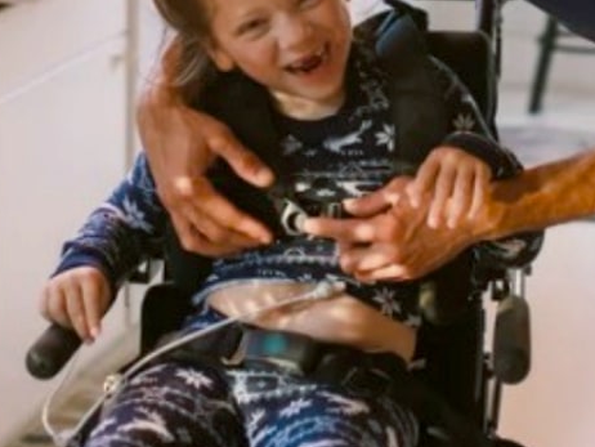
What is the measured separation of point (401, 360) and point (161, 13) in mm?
398

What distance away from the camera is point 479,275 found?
6.60 ft

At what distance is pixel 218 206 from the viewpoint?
1.94 m

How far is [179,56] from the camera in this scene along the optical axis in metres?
2.04

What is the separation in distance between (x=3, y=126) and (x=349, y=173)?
4.01 ft

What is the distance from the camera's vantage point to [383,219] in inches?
71.7

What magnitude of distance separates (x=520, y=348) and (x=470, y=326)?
0.97 ft

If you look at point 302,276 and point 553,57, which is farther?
point 553,57

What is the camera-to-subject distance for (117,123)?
369 cm

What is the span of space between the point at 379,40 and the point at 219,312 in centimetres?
30

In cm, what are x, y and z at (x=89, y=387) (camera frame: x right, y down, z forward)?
(-35, 27, 359)

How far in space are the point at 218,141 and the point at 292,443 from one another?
0.98 ft

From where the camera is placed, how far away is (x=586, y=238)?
463 centimetres

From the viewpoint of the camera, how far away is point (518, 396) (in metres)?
3.63

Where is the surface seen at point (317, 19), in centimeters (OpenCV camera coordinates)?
(2, -18, 195)

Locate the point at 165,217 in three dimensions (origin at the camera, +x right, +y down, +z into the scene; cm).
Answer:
(-13, -1, 206)

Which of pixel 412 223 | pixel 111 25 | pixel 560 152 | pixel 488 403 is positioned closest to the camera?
pixel 412 223

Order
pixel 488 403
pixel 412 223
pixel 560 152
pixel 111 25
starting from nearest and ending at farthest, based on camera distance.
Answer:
pixel 412 223
pixel 488 403
pixel 111 25
pixel 560 152

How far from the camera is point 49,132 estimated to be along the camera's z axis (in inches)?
132

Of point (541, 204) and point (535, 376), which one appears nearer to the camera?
point (541, 204)

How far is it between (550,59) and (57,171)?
277 centimetres

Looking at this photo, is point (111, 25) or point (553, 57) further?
point (553, 57)

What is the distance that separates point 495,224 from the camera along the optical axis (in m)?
1.82
